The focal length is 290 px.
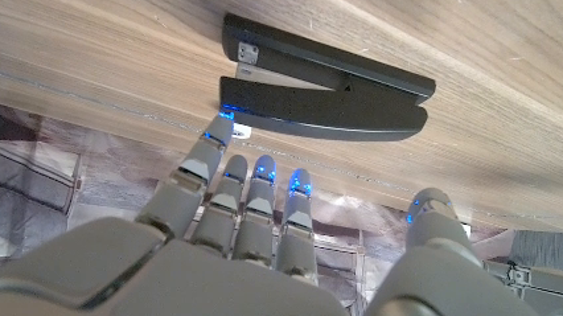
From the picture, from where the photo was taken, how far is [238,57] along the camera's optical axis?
0.21 meters

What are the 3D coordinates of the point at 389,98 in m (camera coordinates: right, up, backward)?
(0.077, 0.038, -0.215)

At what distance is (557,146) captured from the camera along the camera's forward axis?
27.6 cm

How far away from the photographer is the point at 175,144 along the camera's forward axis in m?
0.65

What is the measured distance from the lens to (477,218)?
0.79 metres

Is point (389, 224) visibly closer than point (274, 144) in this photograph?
No

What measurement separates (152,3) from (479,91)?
0.762ft

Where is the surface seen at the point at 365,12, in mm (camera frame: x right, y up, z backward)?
(46, 72, -169)

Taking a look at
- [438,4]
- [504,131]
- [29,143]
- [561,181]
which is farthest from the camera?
[29,143]

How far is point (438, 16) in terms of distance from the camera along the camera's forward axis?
0.528ft

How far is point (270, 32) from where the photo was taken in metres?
0.20

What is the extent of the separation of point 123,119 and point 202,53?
0.34 meters

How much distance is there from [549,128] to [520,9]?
0.15 meters

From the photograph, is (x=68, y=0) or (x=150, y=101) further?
(x=150, y=101)

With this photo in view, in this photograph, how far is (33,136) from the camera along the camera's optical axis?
62.9cm

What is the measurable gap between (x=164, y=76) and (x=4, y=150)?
0.56 metres

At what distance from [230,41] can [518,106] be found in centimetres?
21.7

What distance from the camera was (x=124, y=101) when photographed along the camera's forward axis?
420mm

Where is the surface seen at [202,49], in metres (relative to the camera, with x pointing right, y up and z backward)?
(-0.063, 0.078, -0.244)

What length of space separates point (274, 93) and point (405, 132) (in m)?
0.10

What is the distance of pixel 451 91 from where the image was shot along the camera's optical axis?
0.742ft

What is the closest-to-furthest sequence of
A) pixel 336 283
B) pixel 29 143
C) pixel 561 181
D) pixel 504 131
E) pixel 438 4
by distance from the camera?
pixel 438 4, pixel 504 131, pixel 561 181, pixel 29 143, pixel 336 283

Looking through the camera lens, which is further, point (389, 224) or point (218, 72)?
point (389, 224)
